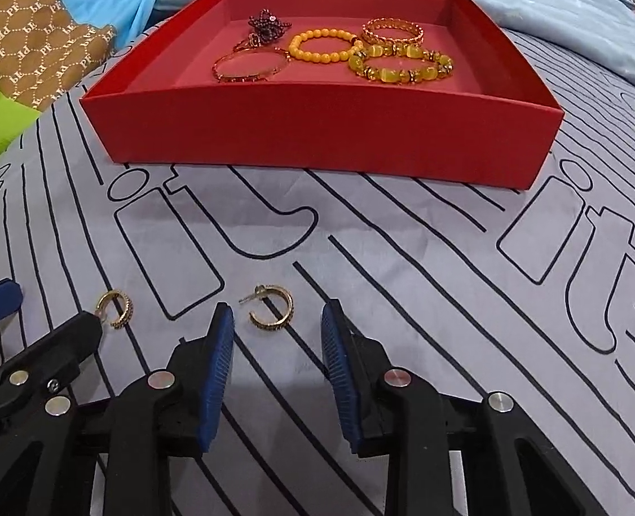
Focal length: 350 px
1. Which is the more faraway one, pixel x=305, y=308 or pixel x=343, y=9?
pixel x=343, y=9
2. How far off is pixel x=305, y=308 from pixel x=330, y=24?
279 mm
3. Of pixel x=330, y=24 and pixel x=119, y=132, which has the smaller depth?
pixel x=119, y=132
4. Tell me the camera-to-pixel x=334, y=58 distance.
230 mm
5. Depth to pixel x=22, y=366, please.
80 mm
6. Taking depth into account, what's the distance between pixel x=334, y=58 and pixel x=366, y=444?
248 mm
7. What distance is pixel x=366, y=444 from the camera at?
69 mm
